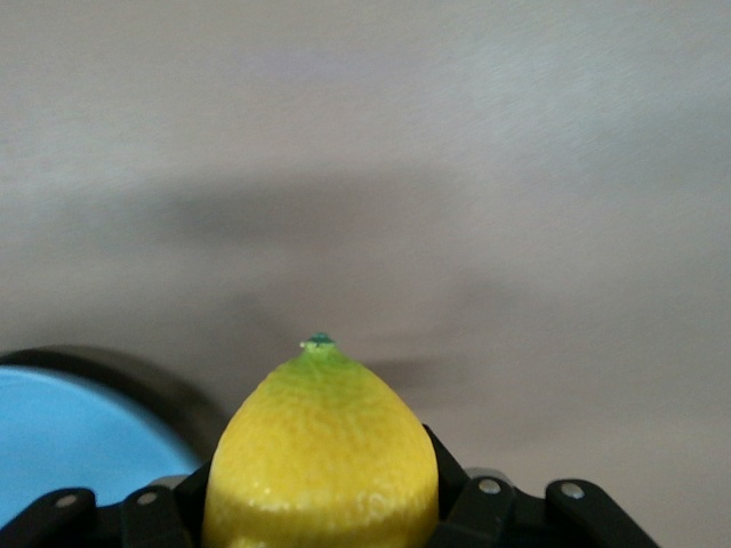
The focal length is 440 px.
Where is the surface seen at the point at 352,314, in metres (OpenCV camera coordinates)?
(-0.008, 0.019, 0.215)

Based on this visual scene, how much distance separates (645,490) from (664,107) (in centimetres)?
19.3

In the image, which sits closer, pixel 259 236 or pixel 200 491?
pixel 200 491

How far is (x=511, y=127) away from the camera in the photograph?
190mm

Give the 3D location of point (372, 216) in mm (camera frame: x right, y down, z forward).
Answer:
(2, -27, 203)

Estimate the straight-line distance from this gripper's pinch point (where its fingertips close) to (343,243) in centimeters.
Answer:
8.6

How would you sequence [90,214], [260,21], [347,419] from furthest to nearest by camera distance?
1. [90,214]
2. [260,21]
3. [347,419]

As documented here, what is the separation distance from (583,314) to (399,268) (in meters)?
0.09

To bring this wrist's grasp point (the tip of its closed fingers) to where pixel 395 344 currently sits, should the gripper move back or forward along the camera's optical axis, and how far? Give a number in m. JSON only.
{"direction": "forward", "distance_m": 0.055}

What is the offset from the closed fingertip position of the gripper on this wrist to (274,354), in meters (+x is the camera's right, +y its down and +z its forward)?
(-0.036, -0.020, 0.058)

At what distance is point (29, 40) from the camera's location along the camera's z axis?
0.19 metres

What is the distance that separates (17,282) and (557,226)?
26.3cm

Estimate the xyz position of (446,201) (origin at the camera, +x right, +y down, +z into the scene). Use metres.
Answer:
(0.035, -0.033, 0.199)

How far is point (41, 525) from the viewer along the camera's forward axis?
0.10 meters

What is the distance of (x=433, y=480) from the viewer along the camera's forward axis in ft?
0.36

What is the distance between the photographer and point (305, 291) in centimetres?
21.3

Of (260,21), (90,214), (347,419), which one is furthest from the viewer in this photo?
(90,214)

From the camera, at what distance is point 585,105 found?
0.19 m

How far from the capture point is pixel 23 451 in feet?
0.77

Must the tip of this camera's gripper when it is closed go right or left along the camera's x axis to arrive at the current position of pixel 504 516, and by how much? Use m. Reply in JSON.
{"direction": "right", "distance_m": 0.041}

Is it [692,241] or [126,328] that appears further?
[126,328]

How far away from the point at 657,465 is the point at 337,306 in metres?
0.19

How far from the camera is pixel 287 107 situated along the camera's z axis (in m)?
0.19

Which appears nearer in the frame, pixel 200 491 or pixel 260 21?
pixel 200 491

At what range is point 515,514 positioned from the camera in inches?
4.04

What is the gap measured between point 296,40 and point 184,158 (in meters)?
0.07

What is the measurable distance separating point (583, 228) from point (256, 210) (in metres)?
0.15
